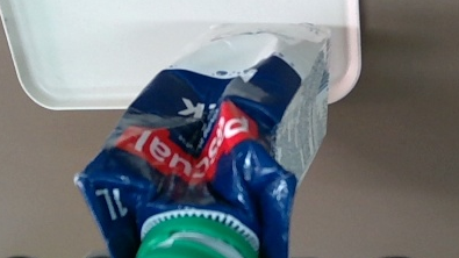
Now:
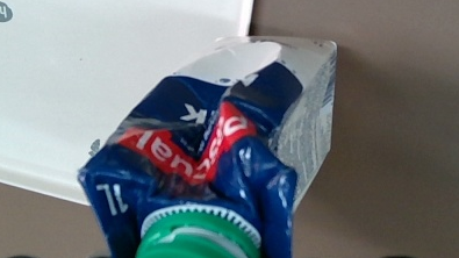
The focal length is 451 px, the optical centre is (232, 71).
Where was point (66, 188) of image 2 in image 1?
hidden
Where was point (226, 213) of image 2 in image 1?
moved
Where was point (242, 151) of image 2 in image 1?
moved
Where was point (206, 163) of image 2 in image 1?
moved
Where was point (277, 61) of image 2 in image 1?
moved
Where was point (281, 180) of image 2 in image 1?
moved
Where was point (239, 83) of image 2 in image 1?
moved
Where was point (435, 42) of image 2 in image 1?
out of view
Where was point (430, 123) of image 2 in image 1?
out of view
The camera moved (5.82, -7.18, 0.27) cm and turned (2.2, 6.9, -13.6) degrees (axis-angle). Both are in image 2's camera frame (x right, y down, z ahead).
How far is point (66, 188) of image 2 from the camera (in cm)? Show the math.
Same point in image 1: hidden, so can't triangulate
Depth by eye ~ 37.5 cm
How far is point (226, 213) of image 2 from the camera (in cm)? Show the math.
Same point in image 1: it moved, so can't triangulate
Depth by eye ~ 9.7 cm
